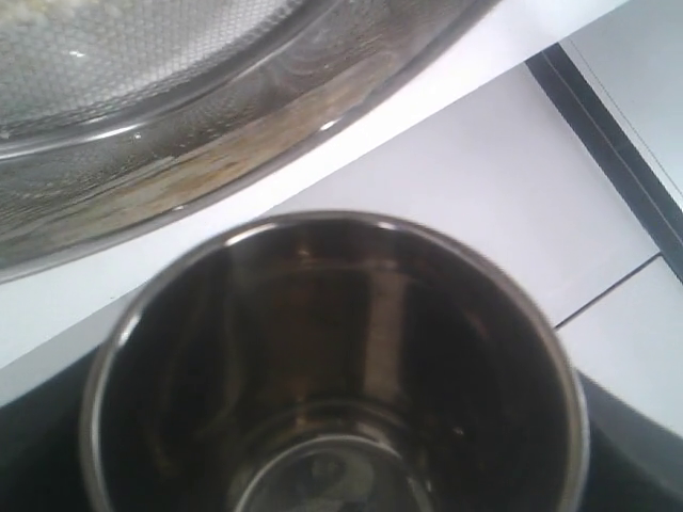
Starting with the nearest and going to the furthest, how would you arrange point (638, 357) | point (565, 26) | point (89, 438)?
point (89, 438)
point (565, 26)
point (638, 357)

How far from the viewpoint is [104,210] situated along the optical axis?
18.2 centimetres

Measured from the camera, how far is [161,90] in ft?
0.651

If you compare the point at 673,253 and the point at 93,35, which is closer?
the point at 93,35

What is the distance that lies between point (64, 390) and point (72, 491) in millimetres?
16

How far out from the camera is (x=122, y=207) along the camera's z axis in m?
0.185

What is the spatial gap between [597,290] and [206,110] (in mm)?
812

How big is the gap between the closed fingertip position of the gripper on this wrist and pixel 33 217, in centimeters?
11.5

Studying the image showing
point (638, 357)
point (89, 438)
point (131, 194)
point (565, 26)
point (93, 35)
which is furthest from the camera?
point (638, 357)

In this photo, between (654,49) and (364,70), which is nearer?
(364,70)

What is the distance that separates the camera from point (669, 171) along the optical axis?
85.2 centimetres

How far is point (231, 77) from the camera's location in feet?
0.670

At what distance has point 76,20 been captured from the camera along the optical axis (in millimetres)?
155

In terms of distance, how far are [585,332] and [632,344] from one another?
69 mm

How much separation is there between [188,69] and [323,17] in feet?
0.180

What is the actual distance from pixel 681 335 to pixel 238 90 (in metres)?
0.853

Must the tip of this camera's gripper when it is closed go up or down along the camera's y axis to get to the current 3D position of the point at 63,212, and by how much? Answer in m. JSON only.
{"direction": "up", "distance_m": 0.039}

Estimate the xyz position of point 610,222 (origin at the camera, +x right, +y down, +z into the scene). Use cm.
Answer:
(44.2, -1.8, 86.8)

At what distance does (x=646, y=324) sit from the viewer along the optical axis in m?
0.822

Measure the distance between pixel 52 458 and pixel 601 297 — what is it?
90.7cm

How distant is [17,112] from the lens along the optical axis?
0.165 m

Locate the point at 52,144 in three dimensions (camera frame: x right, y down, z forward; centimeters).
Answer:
(-9.7, -3.0, 18.0)

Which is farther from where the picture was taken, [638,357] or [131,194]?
[638,357]

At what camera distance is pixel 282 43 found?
19.9 cm

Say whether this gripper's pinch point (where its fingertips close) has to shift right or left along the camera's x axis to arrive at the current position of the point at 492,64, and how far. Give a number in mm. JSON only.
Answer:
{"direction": "right", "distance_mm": 158}

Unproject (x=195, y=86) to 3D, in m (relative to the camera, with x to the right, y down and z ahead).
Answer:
(-0.056, -0.056, 0.203)

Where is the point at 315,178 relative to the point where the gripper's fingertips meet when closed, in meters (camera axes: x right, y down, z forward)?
(-0.025, -0.088, 0.421)
